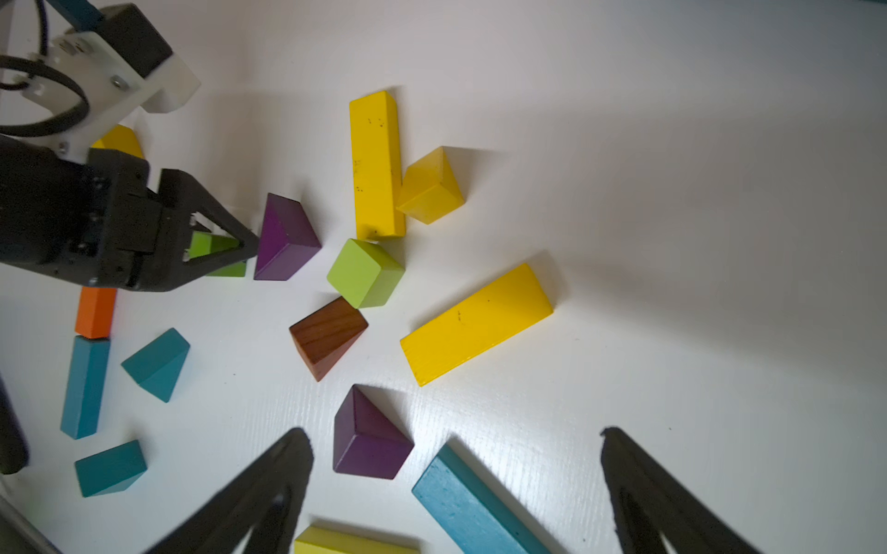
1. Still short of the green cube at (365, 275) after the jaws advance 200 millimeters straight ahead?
No
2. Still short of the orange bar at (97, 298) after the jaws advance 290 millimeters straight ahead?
No
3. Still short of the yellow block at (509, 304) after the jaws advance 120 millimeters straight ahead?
No
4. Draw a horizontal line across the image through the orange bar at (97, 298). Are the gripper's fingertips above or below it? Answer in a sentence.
The gripper's fingertips appear below the orange bar at (97, 298) in the image.
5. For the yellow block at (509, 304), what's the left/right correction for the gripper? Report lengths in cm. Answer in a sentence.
The left/right displacement of the yellow block at (509, 304) relative to the tool tip is 3.2 centimeters right.
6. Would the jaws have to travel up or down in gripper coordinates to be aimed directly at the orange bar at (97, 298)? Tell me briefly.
It's down in the gripper's frame.
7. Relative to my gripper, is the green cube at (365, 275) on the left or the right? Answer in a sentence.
To line up with the green cube at (365, 275), the gripper must shift left.
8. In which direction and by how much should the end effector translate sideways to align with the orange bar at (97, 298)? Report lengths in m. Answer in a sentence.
I need to move sideways to line up with the orange bar at (97, 298), and the move is 0.344 meters left.
